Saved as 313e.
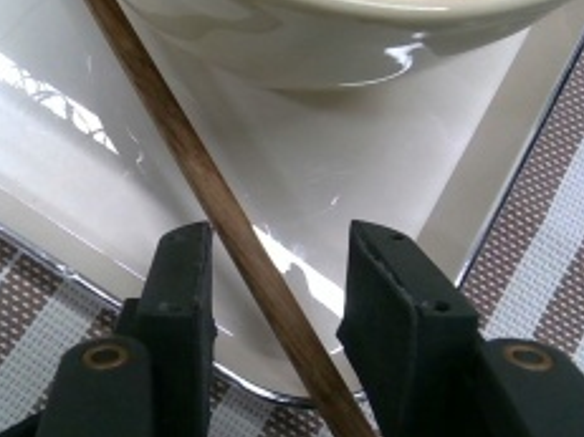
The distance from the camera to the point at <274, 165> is 137 millimetres.
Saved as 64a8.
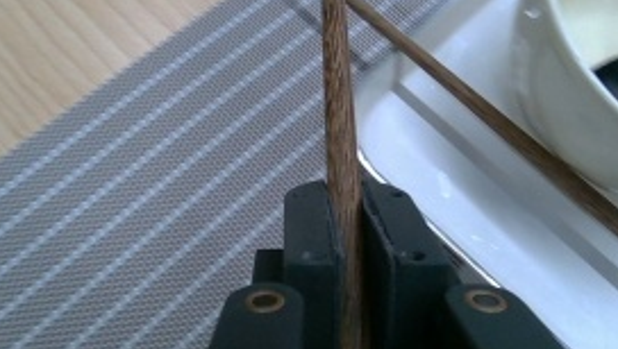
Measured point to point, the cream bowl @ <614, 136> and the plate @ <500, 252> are 62 millimetres apart.
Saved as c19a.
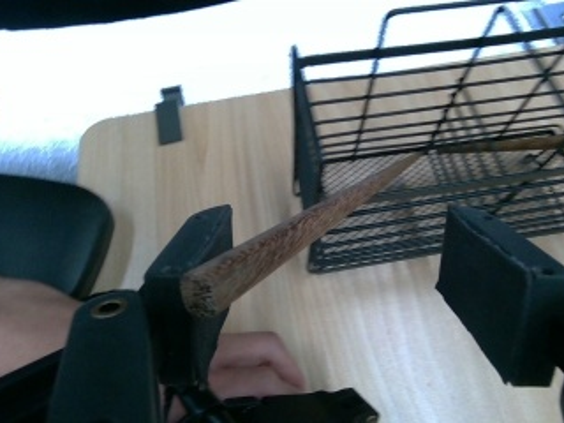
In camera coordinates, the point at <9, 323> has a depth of 189 millimetres.
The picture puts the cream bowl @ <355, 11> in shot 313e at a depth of 75 millimetres.
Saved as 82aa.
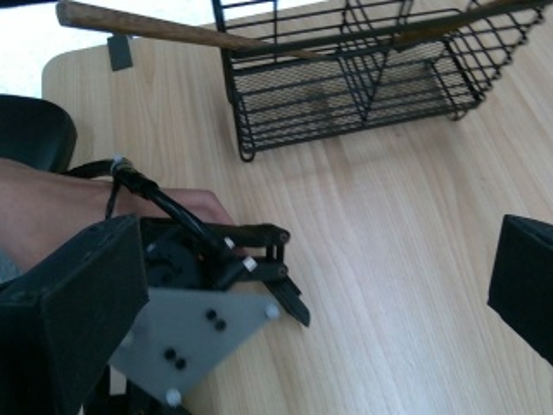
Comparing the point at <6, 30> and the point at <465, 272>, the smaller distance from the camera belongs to the point at <465, 272>.
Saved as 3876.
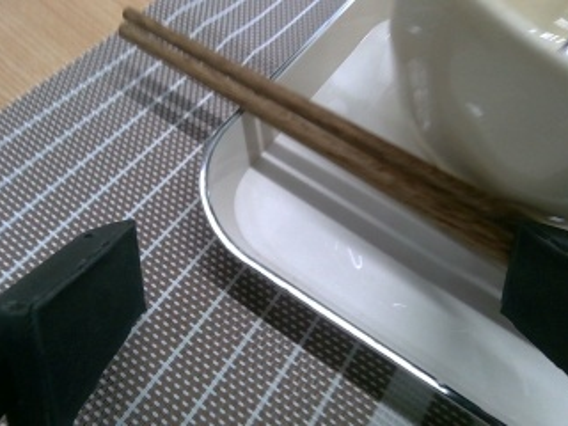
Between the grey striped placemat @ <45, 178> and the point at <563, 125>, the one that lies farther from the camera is the grey striped placemat @ <45, 178>.
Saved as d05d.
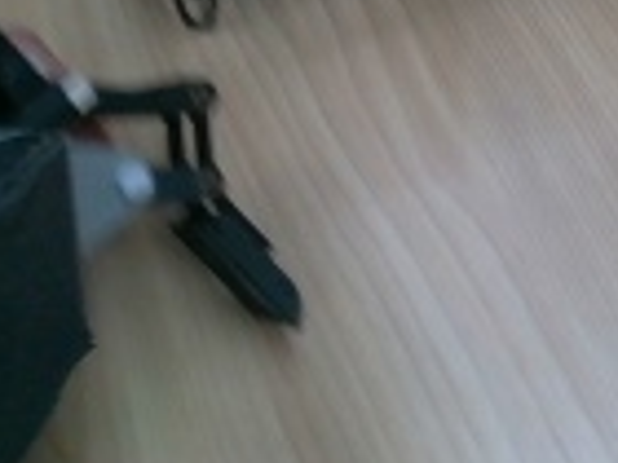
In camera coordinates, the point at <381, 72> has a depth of 315 millimetres.
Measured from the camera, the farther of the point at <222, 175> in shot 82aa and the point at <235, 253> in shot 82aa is the point at <222, 175> in shot 82aa.
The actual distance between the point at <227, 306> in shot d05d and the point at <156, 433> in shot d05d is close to 40 millimetres.
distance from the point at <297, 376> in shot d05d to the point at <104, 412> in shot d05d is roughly 54 millimetres
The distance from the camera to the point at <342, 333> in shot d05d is 279 millimetres.
